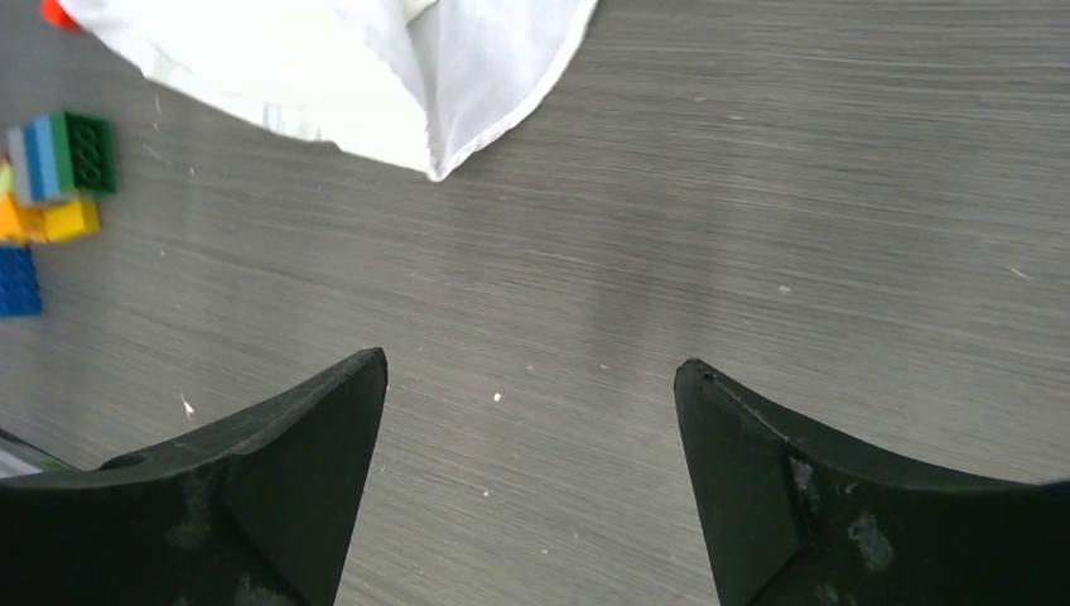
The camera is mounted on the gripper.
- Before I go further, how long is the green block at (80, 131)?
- approximately 0.062 m
